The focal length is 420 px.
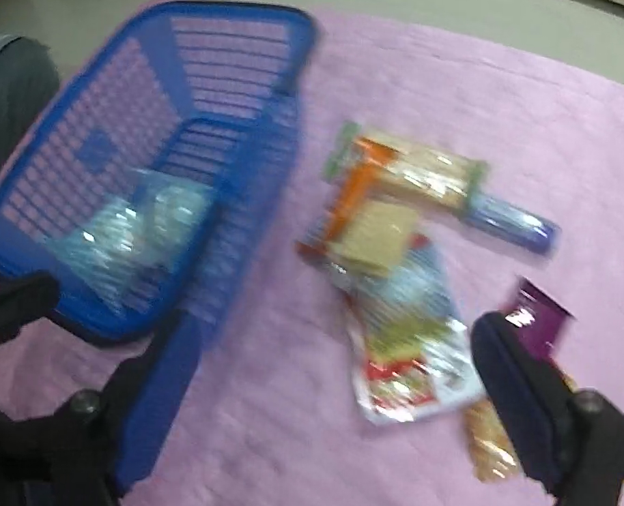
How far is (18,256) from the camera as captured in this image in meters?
0.24

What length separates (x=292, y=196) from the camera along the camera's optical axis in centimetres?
35.4

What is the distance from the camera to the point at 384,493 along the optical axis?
249 millimetres

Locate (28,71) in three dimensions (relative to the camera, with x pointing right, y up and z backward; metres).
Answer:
(-0.538, 0.317, -0.594)

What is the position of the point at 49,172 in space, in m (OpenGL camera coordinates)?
(-0.199, 0.055, -0.267)

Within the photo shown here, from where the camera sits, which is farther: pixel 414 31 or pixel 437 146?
pixel 414 31

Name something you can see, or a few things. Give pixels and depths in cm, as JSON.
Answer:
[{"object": "blue tube-shaped pack", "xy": [510, 223], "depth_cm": 30.6}, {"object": "bench", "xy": [606, 165], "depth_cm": 33.9}, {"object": "purple packet", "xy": [538, 314], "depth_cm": 28.7}, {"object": "orange packet", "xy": [491, 436], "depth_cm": 25.3}, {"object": "blue plastic basket", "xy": [171, 123], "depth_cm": 38.5}, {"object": "loose snack packets", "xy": [401, 259], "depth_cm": 30.2}]

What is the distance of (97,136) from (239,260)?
0.523 feet

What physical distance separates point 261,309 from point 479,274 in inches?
6.72

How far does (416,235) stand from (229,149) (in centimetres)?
19.0

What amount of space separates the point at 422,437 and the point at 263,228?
199 millimetres

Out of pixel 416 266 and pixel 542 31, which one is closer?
pixel 416 266

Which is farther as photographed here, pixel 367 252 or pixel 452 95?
pixel 452 95

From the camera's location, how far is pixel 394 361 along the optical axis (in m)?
0.28

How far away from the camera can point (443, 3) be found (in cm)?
113.3

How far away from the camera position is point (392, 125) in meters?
0.38

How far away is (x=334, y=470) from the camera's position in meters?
0.26

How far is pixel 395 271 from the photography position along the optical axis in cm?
29.5
